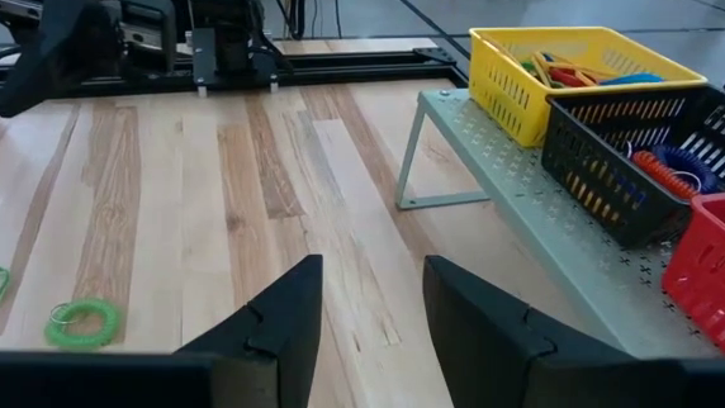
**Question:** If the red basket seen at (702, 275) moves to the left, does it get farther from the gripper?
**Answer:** no

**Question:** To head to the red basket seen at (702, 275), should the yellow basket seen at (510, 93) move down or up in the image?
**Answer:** down

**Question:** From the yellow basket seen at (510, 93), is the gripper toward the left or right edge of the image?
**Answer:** left

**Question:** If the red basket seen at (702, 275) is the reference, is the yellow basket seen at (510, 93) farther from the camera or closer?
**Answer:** farther

